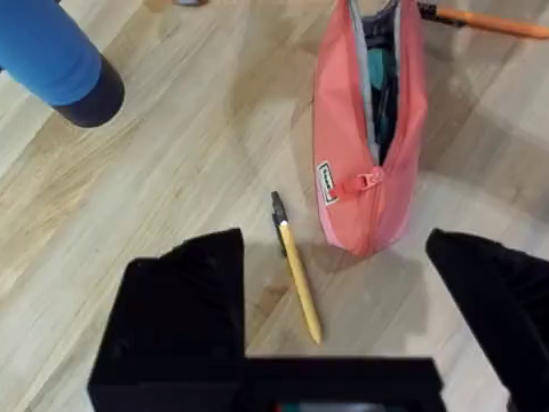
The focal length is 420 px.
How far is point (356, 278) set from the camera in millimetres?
397

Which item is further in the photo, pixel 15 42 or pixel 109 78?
pixel 109 78

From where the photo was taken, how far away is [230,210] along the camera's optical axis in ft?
1.36

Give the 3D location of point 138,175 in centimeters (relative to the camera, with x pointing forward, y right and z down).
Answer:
(42.5, -14.2, -3.2)

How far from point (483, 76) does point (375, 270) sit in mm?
223

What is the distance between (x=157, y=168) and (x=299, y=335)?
0.716 ft

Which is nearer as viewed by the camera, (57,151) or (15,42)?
(15,42)

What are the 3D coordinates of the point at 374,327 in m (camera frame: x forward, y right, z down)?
(0.388, 0.091, 0.111)

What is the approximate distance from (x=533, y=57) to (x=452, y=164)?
13.7 centimetres

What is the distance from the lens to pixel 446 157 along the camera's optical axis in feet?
1.37

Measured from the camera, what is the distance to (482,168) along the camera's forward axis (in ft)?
1.36

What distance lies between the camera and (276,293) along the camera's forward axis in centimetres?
39.7

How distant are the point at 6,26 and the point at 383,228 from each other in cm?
32.2

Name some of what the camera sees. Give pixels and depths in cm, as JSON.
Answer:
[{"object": "yellow pen", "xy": [300, 284], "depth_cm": 38.8}]

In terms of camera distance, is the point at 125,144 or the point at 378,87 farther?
the point at 125,144

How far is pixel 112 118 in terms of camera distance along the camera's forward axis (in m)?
0.44

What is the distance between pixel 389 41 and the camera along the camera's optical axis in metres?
0.39

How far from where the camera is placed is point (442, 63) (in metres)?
0.44
